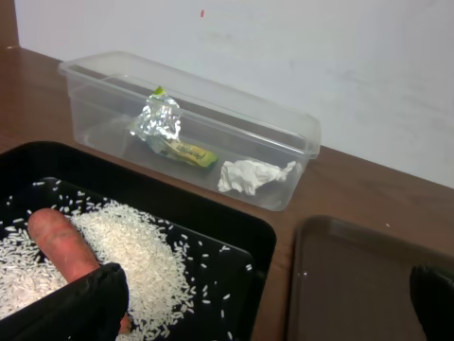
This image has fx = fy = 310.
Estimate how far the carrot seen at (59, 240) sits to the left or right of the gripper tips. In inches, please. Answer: It comes to 6.6 inches left.
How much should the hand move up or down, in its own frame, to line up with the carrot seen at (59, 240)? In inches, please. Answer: The gripper should go 3.4 inches down.
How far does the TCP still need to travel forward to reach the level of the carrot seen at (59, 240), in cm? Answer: 12.5 centimeters from the fingertips.
